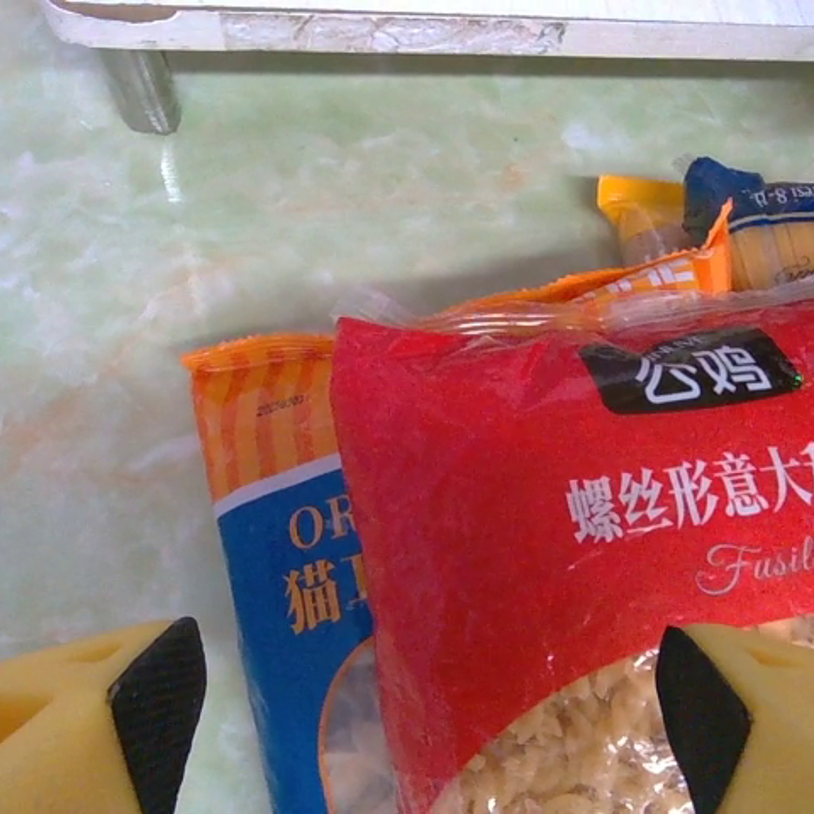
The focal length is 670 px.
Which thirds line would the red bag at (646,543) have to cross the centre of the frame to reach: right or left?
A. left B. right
A
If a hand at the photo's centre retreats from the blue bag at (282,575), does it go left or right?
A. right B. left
A
